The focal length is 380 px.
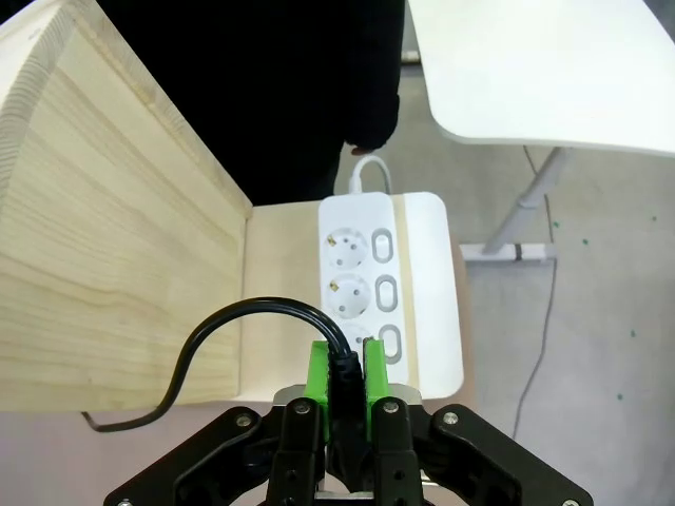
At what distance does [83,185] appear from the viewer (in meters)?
0.156

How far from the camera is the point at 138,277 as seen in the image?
0.203 metres

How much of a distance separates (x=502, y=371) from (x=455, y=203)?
2.080 feet

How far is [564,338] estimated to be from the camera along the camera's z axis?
3.884 ft

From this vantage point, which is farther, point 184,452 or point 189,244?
point 189,244

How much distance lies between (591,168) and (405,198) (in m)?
1.453

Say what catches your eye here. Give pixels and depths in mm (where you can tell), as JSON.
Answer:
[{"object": "white power strip", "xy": [392, 277], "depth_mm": 315}, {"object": "cable", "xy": [252, 309]}]

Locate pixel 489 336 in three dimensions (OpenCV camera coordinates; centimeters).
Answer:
(52.3, 26.2, 122.9)

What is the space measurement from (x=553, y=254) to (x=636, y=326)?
476 millimetres

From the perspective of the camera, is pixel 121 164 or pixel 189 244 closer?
pixel 121 164

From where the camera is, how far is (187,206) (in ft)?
0.878

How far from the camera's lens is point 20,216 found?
0.115 m

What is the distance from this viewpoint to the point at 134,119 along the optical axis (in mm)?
198

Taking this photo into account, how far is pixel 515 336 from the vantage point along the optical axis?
3.984 ft

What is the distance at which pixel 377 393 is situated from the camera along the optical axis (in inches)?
4.37

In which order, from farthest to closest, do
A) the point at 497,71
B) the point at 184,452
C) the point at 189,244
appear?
the point at 497,71, the point at 189,244, the point at 184,452

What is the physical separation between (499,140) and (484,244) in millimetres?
885

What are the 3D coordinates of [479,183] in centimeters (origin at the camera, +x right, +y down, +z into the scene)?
(54.4, -29.7, 138.6)
